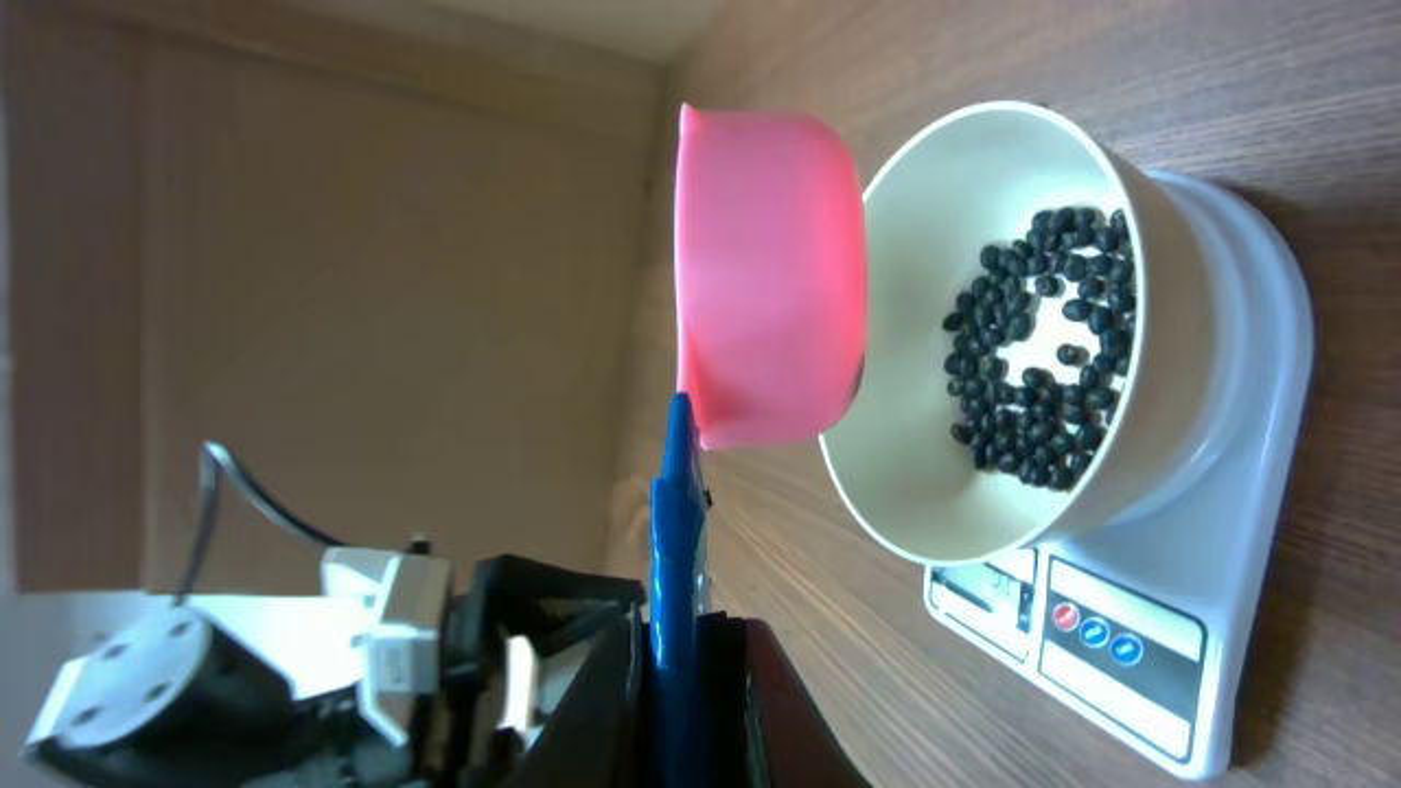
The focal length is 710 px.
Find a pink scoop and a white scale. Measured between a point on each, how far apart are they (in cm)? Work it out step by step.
Pink scoop: at (771, 219), depth ≈ 12.9 cm
White scale: at (1110, 613), depth ≈ 27.5 cm
Difference across the image ≈ 19.0 cm
Depth difference = 27.5 - 12.9 = 14.6 cm
Total distance = sqrt(difference across the image^2 + depth difference^2) = sqrt(19.0^2 + 14.6^2) = 24.0 cm
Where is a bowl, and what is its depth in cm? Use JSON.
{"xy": [1003, 163], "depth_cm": 27.5}
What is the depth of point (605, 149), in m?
0.970
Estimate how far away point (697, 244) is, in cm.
12.8
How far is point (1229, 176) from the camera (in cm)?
26.5
